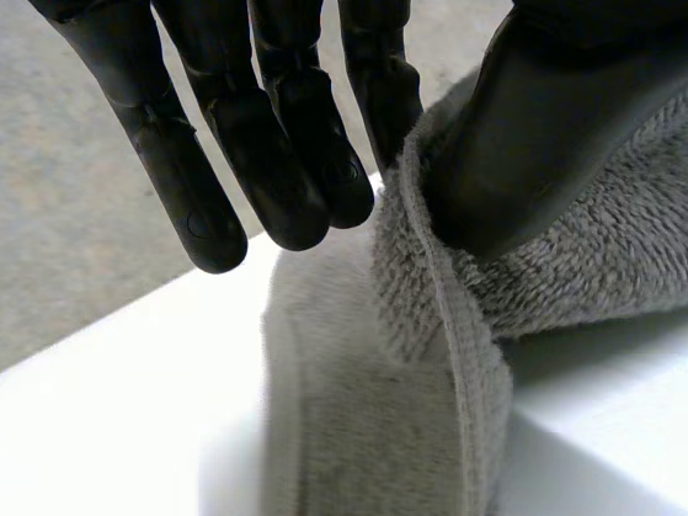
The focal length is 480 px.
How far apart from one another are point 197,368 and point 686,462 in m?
0.289

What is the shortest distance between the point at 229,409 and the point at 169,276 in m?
0.315

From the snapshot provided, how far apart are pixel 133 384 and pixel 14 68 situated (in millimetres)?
355

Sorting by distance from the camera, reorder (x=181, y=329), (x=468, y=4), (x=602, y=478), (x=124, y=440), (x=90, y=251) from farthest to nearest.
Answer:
(x=468, y=4), (x=90, y=251), (x=181, y=329), (x=124, y=440), (x=602, y=478)

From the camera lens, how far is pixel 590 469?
0.184 m

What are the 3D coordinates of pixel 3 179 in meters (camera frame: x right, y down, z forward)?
(-0.345, -0.080, 0.494)

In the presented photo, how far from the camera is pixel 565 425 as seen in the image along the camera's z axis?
0.667ft

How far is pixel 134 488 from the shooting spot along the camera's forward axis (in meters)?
0.257

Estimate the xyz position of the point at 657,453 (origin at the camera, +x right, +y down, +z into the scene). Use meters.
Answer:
(0.122, 0.076, 0.182)

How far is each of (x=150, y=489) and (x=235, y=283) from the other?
0.240 m

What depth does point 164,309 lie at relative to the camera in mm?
482

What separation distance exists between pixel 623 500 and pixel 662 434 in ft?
0.118

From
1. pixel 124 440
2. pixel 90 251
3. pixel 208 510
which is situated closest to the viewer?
pixel 208 510

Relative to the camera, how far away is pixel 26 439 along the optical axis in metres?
0.344

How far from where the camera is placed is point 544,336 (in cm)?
25.3

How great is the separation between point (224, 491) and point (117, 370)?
20.7cm

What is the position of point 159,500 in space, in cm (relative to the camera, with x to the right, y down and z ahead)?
(-9.3, 12.2, 24.3)

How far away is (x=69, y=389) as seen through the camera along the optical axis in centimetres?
39.5

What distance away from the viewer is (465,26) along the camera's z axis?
2.226 feet

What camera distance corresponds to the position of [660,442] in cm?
18.5

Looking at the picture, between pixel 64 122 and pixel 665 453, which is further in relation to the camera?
pixel 64 122

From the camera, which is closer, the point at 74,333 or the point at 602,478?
the point at 602,478

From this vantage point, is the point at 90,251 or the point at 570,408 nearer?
the point at 570,408
